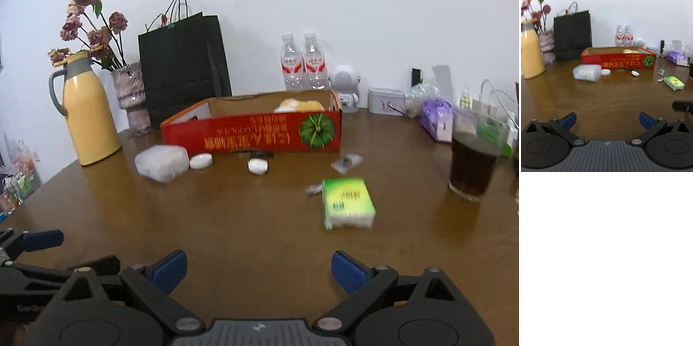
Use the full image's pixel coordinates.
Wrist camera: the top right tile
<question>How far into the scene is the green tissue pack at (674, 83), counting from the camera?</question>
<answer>The green tissue pack at (674, 83) sits about 26.2 centimetres away.</answer>
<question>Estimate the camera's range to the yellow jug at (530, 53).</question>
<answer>I'd estimate 35.6 centimetres.</answer>
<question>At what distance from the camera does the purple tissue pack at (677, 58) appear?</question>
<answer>It's about 48.0 centimetres away.</answer>
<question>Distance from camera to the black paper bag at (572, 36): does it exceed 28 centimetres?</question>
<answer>yes</answer>
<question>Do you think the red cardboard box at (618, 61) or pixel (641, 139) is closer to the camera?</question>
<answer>Pixel (641, 139), I think.</answer>
